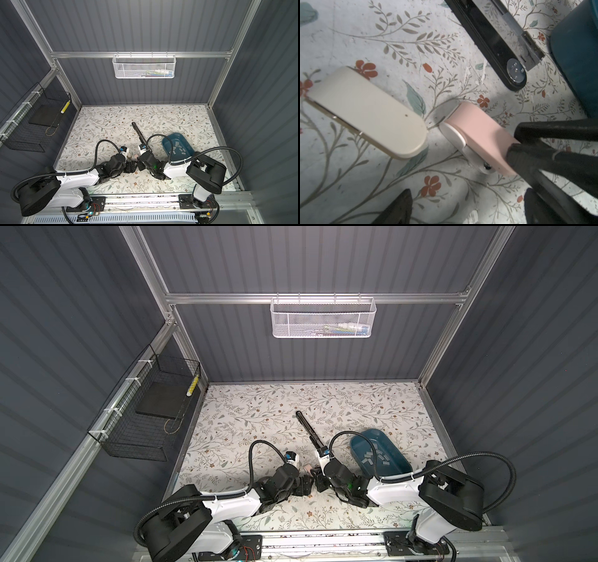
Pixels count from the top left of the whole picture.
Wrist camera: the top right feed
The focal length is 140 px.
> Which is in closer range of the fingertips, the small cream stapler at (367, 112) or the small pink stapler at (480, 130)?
The small pink stapler
